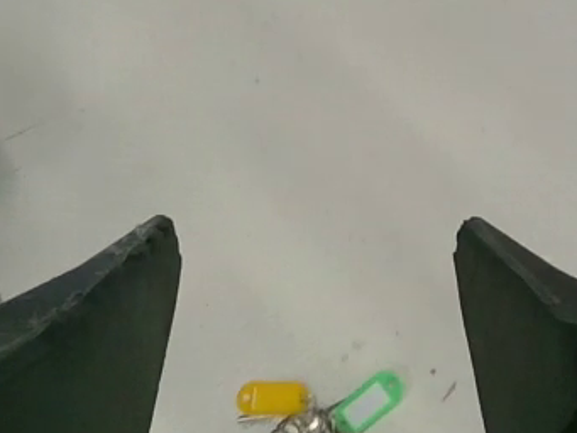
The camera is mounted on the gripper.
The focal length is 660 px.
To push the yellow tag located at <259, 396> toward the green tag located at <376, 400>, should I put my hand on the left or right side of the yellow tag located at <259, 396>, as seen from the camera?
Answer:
Left
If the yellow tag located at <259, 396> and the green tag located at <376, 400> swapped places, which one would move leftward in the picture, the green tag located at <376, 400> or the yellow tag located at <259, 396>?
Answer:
The green tag
